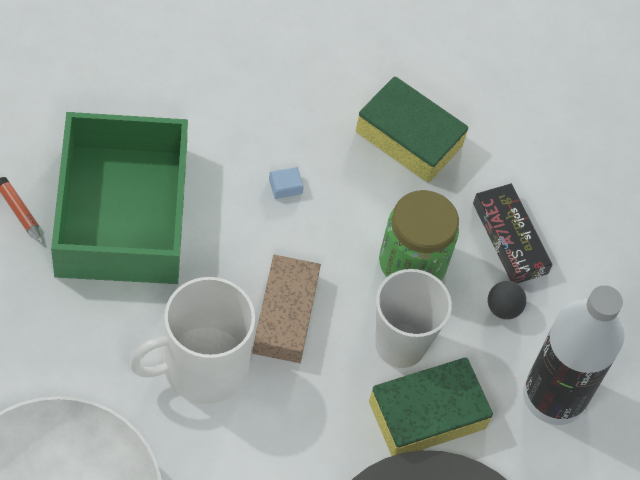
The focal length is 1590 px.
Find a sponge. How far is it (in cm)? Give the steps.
Position in the image: (430, 407)
Edges: (378, 424), (482, 390)
Size in the image = sqrt((482 - 378)^2 + (424 - 390)^2) = 109 px
Real size: about 10.8 cm
Distance = focal length * real size / size in the image = 1590 * 10.8 / 109 = 157.5 cm
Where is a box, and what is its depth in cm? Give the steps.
Position in the image: (512, 233)
Edges: (489, 189), (534, 277)
Size in the image = sqrt((534 - 489)^2 + (277 - 189)^2) = 99 px
Real size: about 10.8 cm
Distance = focal length * real size / size in the image = 1590 * 10.8 / 99 = 173.5 cm
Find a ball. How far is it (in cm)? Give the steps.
Position in the image: (507, 300)
Edges: (507, 281), (507, 319)
Size in the image = 319 - 281 = 38 px
Real size: about 3.9 cm
Distance = focal length * real size / size in the image = 1590 * 3.9 / 38 = 163.2 cm
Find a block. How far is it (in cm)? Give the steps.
Position in the image: (286, 182)
Edges: (271, 185), (301, 180)
Size in the image = sqrt((301 - 271)^2 + (185 - 180)^2) = 30 px
Real size: about 3.3 cm
Distance = focal length * real size / size in the image = 1590 * 3.3 / 30 = 174.9 cm
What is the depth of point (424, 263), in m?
1.591
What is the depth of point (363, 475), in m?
1.526
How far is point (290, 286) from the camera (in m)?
1.606
